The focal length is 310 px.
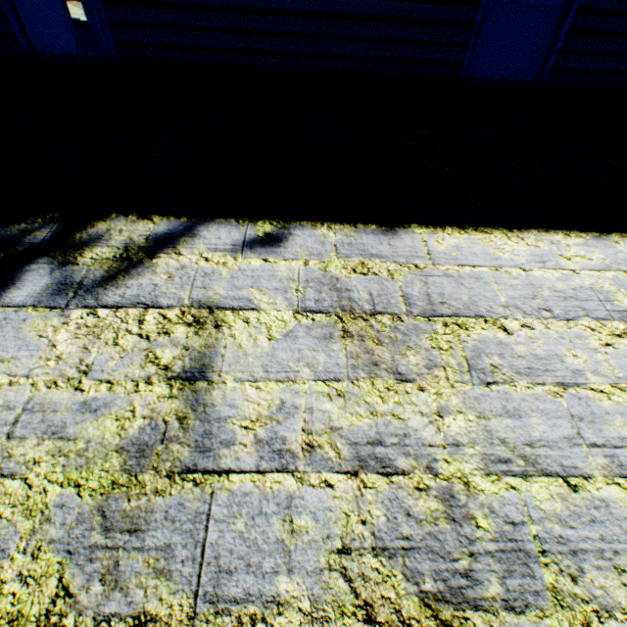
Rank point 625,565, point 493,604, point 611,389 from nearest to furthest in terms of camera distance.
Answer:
point 493,604 → point 625,565 → point 611,389

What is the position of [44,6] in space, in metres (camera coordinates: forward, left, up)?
(6.02, 5.16, 5.90)

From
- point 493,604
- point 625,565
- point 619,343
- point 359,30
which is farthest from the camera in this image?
point 359,30

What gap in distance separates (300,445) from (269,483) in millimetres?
173

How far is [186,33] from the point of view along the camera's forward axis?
11.3ft

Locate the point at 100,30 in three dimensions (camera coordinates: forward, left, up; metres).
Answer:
(7.62, 5.18, 6.87)

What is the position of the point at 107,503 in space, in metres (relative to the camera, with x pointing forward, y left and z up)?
(1.10, 0.72, -0.66)

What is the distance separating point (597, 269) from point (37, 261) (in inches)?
130

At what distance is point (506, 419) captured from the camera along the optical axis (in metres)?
1.34

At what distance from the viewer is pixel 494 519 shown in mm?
1122

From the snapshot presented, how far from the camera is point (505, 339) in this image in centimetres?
159

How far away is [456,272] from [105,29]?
450 centimetres

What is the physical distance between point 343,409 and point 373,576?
0.55m

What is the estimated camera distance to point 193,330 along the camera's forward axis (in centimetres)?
154

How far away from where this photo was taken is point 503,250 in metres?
2.00

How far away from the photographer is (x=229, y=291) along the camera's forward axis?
169 centimetres

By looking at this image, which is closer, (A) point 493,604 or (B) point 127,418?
(A) point 493,604

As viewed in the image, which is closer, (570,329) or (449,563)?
(449,563)

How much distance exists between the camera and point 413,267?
1.87 m

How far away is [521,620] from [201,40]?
508cm

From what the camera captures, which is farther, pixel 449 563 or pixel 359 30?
pixel 359 30

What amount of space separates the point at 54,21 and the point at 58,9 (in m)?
0.33

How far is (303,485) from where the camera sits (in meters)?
1.16
